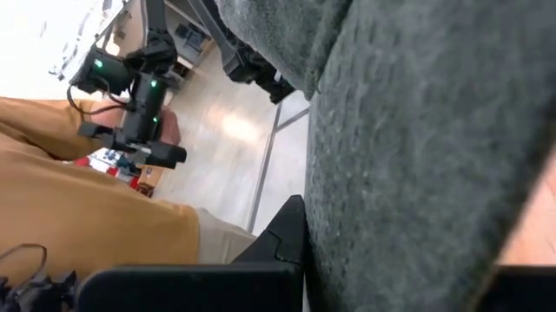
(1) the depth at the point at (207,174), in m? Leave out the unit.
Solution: 3.44
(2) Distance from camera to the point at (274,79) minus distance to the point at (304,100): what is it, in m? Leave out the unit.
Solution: -1.75
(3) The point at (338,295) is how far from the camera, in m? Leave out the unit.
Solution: 0.07
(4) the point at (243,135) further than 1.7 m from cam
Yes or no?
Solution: yes
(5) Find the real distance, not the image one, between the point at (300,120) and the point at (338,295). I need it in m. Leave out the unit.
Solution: 2.26
